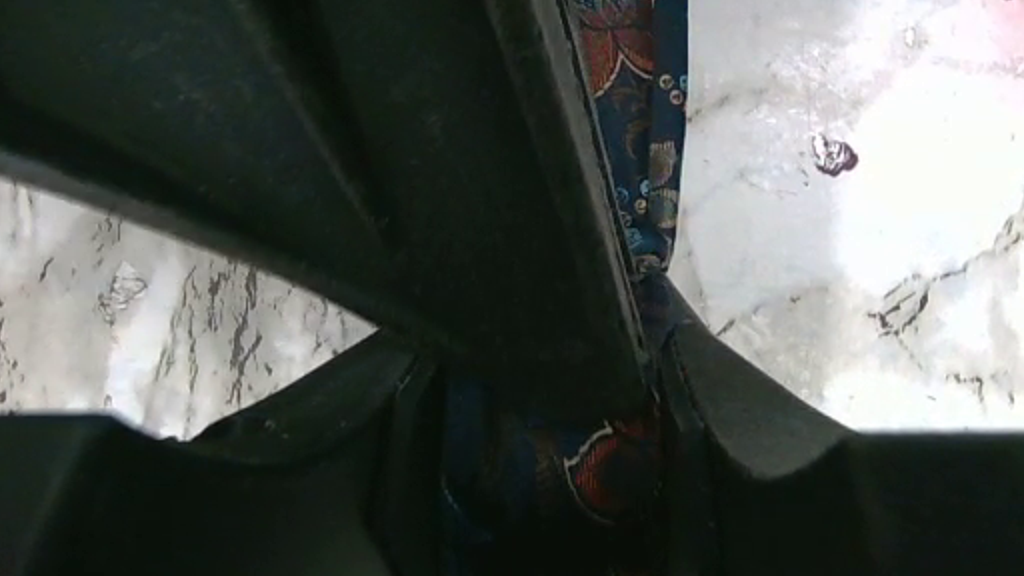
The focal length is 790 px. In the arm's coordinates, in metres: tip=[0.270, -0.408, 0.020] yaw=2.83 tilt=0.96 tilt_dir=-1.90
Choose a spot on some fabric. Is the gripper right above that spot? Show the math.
Fabric: at (549, 509)
Spot straight below the gripper: (563, 292)
Error right in the image ≈ -0.002 m
Error up in the image ≈ -0.031 m
Image right, in the arm's axes = (cos(yaw), sin(yaw)) = (cos(2.83), sin(2.83)) = (-0.952, 0.307)
Image up, in the arm's axes = (-sin(yaw), cos(yaw)) = (-0.307, -0.952)
Move = error right × image right + error up × image up = -0.002 × (-0.952, 0.307) + (-0.031) × (-0.307, -0.952) = (0.011, 0.029) m
New position = tip + move = (0.270, -0.408) + (0.011, 0.029) = (0.281, -0.379) m
Distance to move = √(0.011² + 0.029²) = 0.031 m
Lined up (within 0.02 m)? 0.031 ≥ 0.02, so no
